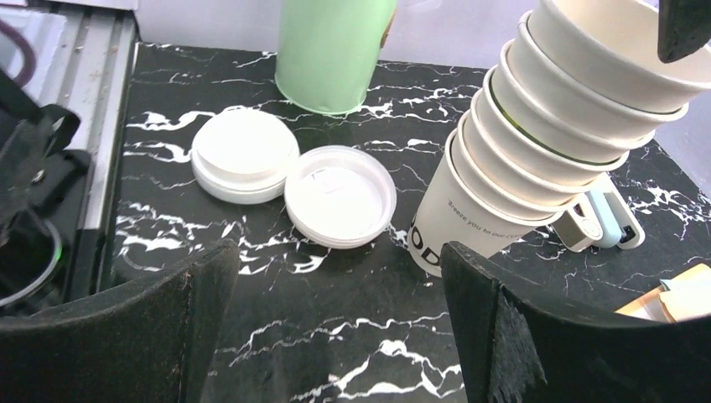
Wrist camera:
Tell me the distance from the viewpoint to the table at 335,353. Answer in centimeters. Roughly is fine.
Around 25 centimeters.
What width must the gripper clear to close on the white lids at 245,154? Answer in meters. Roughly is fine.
Around 0.08 meters.
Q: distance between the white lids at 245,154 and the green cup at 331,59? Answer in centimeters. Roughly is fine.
Around 13 centimeters.
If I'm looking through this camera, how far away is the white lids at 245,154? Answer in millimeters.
Around 298 millimeters.
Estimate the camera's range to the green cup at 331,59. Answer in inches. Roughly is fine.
Around 14 inches.
